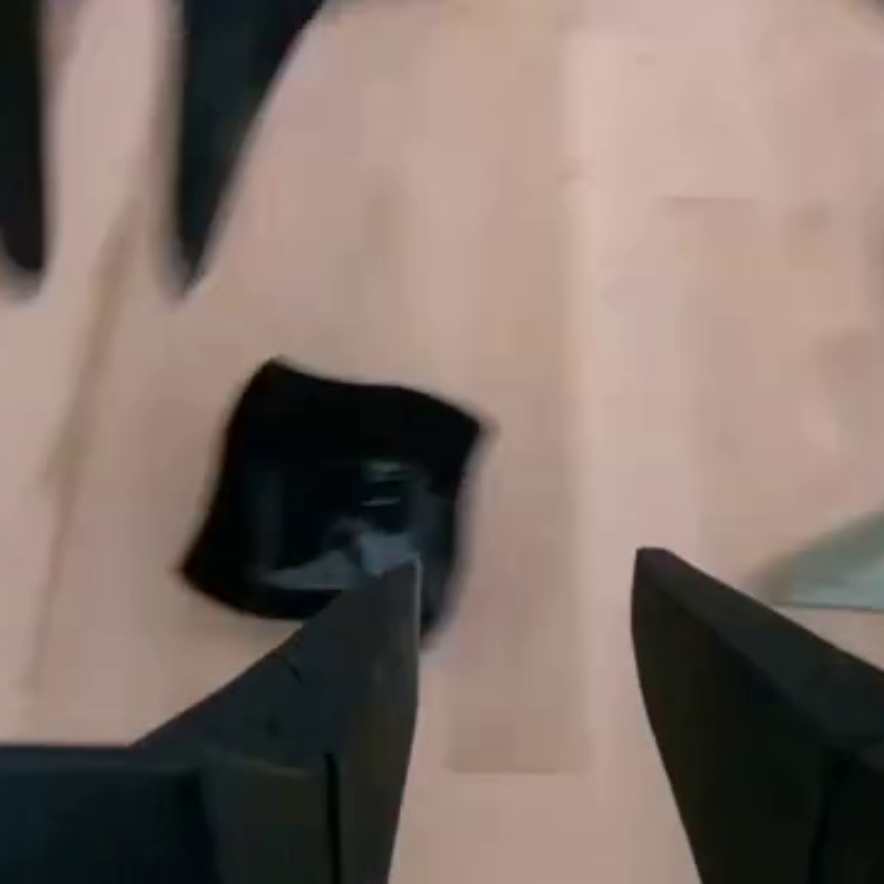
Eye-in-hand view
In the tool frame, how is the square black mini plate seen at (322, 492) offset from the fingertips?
0.054 metres to the left; 0.060 metres down; 0.168 metres forward
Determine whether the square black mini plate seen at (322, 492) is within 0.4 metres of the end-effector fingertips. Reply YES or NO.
YES
